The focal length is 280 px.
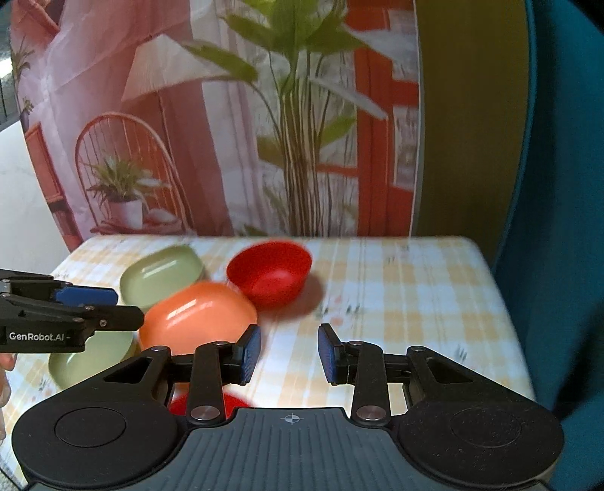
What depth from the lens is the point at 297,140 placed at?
1.560 ft

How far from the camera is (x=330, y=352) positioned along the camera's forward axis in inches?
4.18

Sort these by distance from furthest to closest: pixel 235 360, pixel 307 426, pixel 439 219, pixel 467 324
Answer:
pixel 439 219
pixel 467 324
pixel 235 360
pixel 307 426

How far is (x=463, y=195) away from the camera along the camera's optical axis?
479 mm

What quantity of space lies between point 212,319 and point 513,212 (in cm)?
62.8

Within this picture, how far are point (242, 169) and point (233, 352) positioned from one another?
1.664ft

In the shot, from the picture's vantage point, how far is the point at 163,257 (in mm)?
490

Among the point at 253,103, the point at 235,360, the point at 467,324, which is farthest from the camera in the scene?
the point at 253,103

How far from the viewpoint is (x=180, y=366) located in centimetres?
8.6

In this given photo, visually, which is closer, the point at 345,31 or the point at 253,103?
the point at 345,31

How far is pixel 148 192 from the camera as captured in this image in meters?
0.644

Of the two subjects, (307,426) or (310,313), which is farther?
(310,313)

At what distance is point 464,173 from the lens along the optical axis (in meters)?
0.453

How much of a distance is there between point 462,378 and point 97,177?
89.5 centimetres

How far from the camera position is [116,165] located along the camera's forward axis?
61.2cm

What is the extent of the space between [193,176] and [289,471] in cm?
63.3

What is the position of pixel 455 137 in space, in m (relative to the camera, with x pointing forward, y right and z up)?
(0.413, 0.306, 0.232)

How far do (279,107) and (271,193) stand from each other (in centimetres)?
17.9

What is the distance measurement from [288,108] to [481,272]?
0.428 m

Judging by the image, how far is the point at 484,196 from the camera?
47.7 cm

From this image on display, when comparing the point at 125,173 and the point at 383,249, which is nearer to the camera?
the point at 383,249

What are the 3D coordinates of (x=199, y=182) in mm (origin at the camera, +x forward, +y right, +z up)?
(596, -201, 183)

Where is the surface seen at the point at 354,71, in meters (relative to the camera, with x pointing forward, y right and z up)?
(0.374, 0.108, 0.315)
